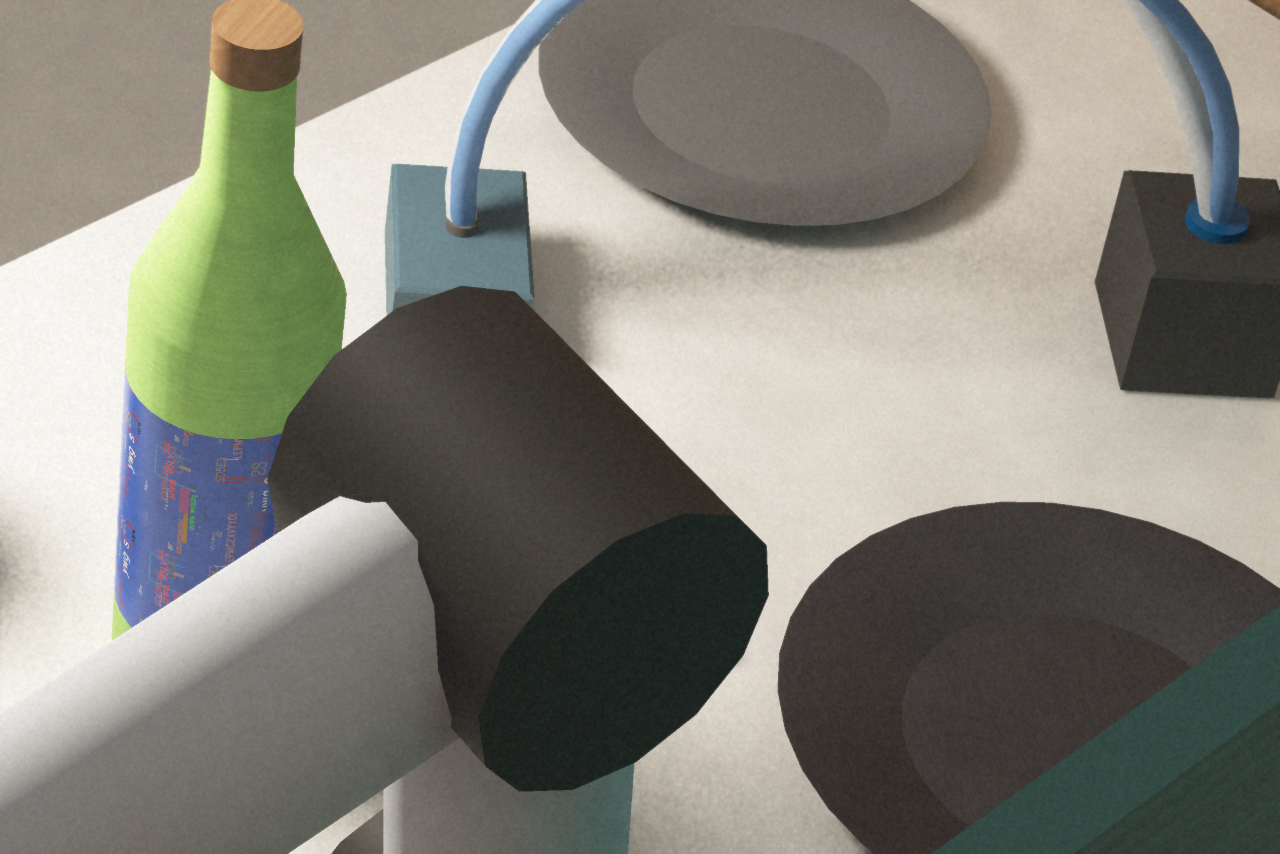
1. which is nearer, the plate @ (770, 103) or the bottle @ (222, 327)
Pretty sure it's the bottle.
2. Range to point (259, 112)? A rough figure will do.
The depth is 4 ft.
3. Along the viewing direction, how far away is point (531, 823)? A rough figure will do.
Roughly 3 ft from the viewpoint.
4. How far is point (833, 702) from where the picture was taken? A rough figure will do.
The depth is 5 ft.
5. How much distance separates the camera from point (1247, 276)? A rough figure will do.
Maybe 5 ft.
6. What's the camera depth reading for point (991, 564)? A rough figure will do.
5 ft.
7. Which is closest to the camera between point (1162, 42) and point (10, 820)?
Should be point (10, 820).
